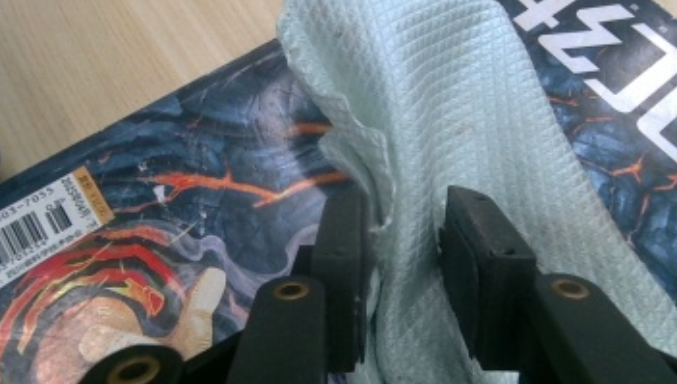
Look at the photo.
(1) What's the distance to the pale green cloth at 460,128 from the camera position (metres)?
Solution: 0.097 m
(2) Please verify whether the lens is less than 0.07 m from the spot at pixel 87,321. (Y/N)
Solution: N
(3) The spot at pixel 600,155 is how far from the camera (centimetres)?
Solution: 12.4 cm
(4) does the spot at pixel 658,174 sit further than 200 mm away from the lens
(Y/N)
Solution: N
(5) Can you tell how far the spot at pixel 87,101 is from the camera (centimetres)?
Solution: 14.0 cm
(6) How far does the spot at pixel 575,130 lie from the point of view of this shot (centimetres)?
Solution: 12.8 cm
